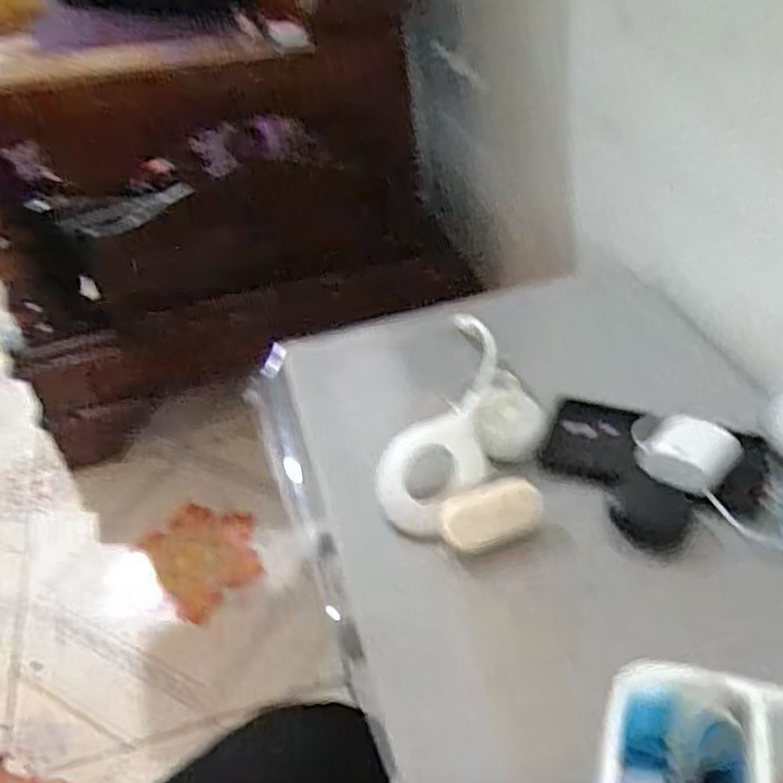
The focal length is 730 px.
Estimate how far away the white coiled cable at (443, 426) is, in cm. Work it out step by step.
Edges: (495, 341), (397, 530)
True size ≈ 17.7 cm
Size in the image = √((495 − 397)² + (530 − 341)²) = 213 px
Distance = focal length × true size / size in the image = 730 × 17.7 / 213 = 60.7 cm
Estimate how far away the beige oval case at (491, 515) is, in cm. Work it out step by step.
Edges: (441, 535), (542, 496)
True size ≈ 8.0 cm
Size in the image = √((542 − 441)² + (535 − 496)²) = 108 px
Distance = focal length × true size / size in the image = 730 × 8.0 / 108 = 54.1 cm
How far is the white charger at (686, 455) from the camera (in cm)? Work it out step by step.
Edges: (634, 453), (743, 453)
True size ≈ 8.3 cm
Size in the image = 743 − 634 = 109 px
Distance = focal length × true size / size in the image = 730 × 8.3 / 109 = 55.6 cm
